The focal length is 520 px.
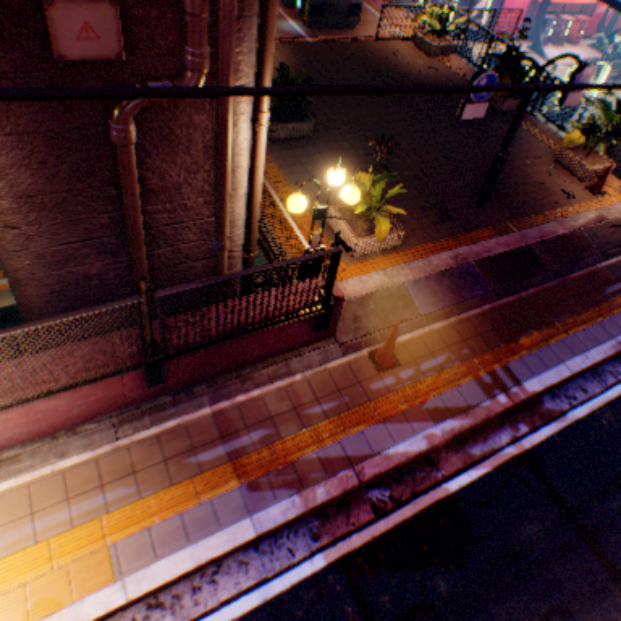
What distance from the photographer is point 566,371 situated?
27.6 feet

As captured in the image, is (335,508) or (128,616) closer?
(128,616)

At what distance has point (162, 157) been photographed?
6.26 metres

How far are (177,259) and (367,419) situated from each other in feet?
11.6

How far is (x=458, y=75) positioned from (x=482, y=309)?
380 inches

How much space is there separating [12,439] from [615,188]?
1311cm

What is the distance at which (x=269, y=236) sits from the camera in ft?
29.6

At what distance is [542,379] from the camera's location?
325 inches

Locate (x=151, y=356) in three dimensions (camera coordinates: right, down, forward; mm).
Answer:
(-1834, 481, 6509)

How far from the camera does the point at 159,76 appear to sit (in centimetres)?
546

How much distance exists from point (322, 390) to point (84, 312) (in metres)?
3.54

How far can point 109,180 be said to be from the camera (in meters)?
6.21

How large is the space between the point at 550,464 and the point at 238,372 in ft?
15.4

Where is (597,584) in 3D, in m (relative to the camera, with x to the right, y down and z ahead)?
(3.62, 3.37, 6.65)

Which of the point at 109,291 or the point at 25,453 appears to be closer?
the point at 25,453

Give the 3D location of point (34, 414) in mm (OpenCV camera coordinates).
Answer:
(-3062, 1103, 6480)

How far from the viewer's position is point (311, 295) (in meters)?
7.45

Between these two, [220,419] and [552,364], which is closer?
[220,419]

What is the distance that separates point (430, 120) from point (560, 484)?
931 cm

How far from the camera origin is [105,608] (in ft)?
19.3

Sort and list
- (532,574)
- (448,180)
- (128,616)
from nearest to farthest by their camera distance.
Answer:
(128,616)
(532,574)
(448,180)

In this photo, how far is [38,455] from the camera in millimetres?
6721

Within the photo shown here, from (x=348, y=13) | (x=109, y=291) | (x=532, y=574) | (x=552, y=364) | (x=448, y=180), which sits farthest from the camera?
(x=348, y=13)
